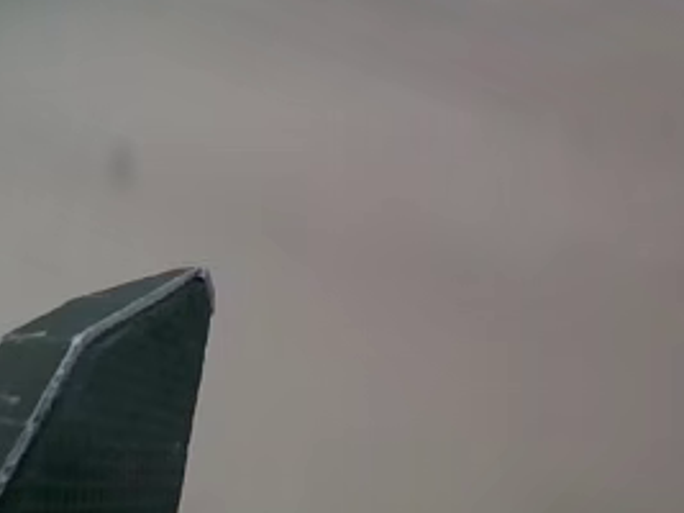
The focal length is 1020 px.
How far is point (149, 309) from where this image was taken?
0.291ft

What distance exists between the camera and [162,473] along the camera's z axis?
3.48 inches

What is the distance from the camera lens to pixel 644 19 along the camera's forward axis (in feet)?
0.94

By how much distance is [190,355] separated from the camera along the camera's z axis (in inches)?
3.87

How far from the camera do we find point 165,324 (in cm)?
9.1

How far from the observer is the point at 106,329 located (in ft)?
0.26

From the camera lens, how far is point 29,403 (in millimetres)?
71
